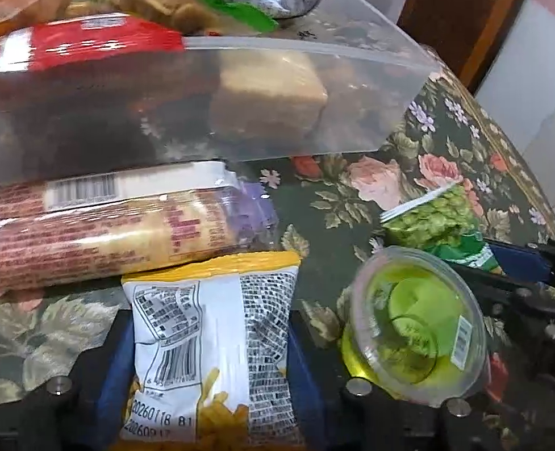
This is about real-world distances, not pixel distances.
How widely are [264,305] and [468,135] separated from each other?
0.26 meters

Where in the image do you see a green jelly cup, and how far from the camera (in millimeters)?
(418, 324), 103 millimeters

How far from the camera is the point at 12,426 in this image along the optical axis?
0.168 ft

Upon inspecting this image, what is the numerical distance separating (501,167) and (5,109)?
1.117ft

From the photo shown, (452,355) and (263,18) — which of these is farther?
(263,18)

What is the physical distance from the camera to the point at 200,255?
127 mm

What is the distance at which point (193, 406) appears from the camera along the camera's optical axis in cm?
8.2

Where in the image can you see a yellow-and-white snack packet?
[211,364]

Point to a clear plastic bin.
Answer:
(120,119)

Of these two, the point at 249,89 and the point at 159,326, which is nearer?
the point at 159,326

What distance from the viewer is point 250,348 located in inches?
3.65

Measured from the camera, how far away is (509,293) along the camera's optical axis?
116 mm

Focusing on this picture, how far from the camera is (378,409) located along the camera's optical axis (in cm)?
7.1

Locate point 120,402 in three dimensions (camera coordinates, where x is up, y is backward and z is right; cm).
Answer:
(-4.7, -7.6, -3.9)

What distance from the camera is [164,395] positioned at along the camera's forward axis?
82mm

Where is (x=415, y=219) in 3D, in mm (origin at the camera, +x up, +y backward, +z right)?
(3, -156, 66)

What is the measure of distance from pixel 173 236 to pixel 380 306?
0.07 m

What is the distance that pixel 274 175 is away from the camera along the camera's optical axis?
7.09 inches

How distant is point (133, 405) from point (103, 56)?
0.341ft

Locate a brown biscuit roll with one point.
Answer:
(120, 226)

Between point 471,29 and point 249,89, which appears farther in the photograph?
point 471,29
